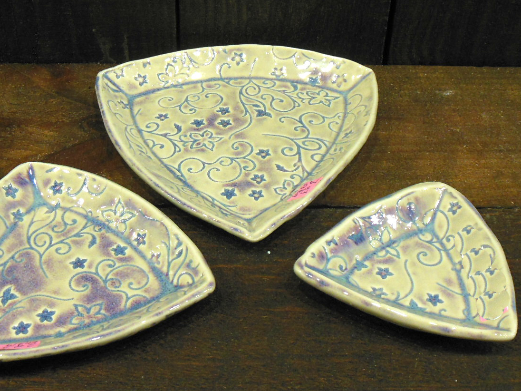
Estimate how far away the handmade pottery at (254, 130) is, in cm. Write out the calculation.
Edges: (97, 99), (378, 99)
Actual span ≈ 17.2 cm
Span in pixels = 378 - 97 = 281 px
Focal length ≈ 940 px
Distance from the camera = focal length × actual span / span in pixels = 940 × 17.2 / 281 = 57.5 cm
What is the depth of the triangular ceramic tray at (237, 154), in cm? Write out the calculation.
Edges: (99, 106), (377, 106)
Actual span ≈ 17.0 cm
Span in pixels = 377 - 99 = 278 px
Distance from the camera = focal length × actual span / span in pixels = 940 × 17.0 / 278 = 57.5 cm
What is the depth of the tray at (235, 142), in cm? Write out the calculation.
Edges: (98, 105), (377, 105)
Actual span ≈ 17.0 cm
Span in pixels = 377 - 98 = 279 px
Distance from the camera = focal length × actual span / span in pixels = 940 × 17.0 / 279 = 57.3 cm
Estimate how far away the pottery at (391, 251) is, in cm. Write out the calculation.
Edges: (306, 248), (516, 333)
Actual span ≈ 12.0 cm
Span in pixels = √((516 - 306)² + (333 - 248)²) = 227 px
Distance from the camera = focal length × actual span / span in pixels = 940 × 12.0 / 227 = 49.7 cm
